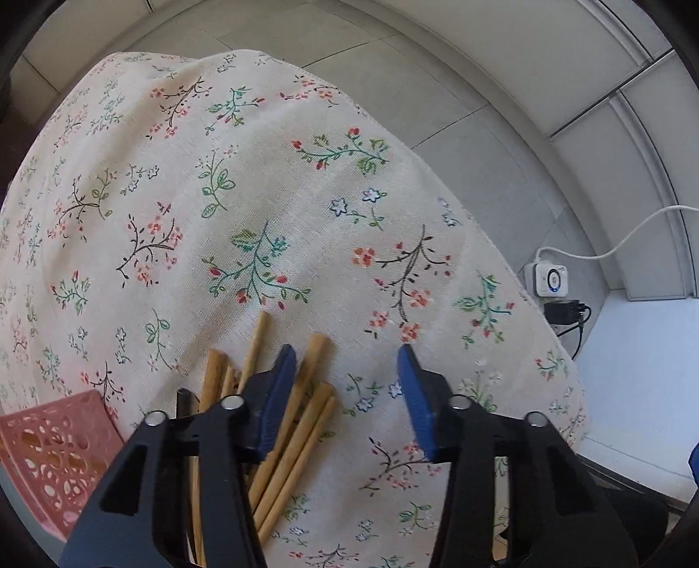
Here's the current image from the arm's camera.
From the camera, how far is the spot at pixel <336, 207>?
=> 0.136 m
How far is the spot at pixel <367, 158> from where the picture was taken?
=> 0.140 m
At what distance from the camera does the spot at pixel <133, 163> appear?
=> 0.125 m
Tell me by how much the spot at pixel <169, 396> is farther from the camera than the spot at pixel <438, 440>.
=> 0.053 m
